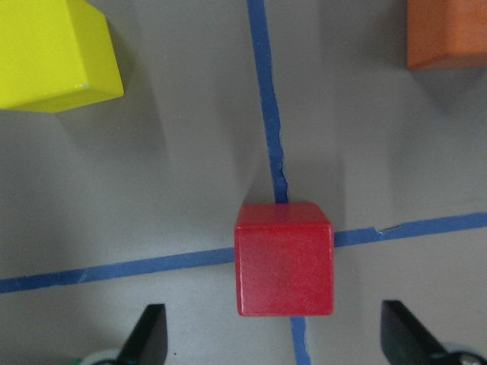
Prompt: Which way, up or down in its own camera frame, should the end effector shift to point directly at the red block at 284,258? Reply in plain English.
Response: Up, in its own frame.

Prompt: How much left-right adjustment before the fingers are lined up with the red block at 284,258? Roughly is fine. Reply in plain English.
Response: It comes to 8 mm to the right.

